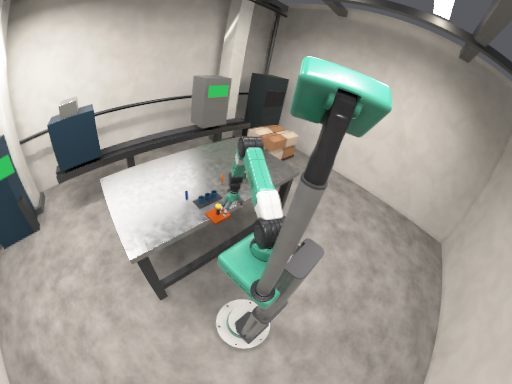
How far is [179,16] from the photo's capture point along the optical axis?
2245mm

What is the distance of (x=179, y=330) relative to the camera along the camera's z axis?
4.261 ft

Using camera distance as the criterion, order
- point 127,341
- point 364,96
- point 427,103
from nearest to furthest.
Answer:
point 364,96, point 127,341, point 427,103

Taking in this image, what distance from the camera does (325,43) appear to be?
10.115 ft

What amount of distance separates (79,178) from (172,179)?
8.291 ft

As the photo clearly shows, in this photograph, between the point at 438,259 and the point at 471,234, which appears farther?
the point at 438,259

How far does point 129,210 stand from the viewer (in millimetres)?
1225

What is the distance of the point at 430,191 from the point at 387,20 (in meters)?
3.374

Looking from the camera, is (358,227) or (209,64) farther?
(209,64)

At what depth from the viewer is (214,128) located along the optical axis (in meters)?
3.125

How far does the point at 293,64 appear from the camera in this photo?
379.7 centimetres

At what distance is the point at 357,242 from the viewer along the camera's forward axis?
250.0cm

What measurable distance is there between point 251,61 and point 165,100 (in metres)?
2.397

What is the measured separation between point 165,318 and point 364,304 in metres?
2.075

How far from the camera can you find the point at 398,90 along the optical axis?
8.376 feet

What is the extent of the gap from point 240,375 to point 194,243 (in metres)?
1.458

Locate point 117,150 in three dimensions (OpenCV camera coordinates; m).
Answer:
(-1.840, -0.551, 2.106)

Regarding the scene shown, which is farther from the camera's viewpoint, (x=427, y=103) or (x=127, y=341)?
(x=427, y=103)

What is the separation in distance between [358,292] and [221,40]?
15.936 feet

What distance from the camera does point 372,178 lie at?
3575 millimetres

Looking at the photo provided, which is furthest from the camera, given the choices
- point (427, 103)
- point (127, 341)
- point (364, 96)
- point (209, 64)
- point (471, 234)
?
point (209, 64)

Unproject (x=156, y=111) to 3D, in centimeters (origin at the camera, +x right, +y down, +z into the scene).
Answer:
(-187.6, -151.7, 314.3)

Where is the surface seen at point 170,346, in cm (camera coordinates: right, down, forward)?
(-71.3, 128.8, 116.0)
